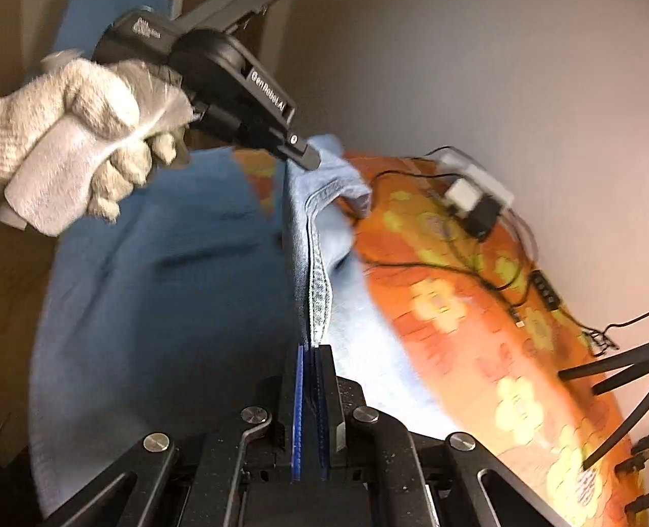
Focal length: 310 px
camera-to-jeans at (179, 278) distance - 23.6 cm.
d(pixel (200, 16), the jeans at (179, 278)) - 19.7 cm.
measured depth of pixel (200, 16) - 9.3 cm.
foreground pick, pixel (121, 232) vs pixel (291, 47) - Pixel (121, 232).
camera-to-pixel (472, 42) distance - 42.8 cm.
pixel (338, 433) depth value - 7.4 cm.
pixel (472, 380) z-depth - 24.7 cm.
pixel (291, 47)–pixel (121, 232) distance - 129.4 cm.
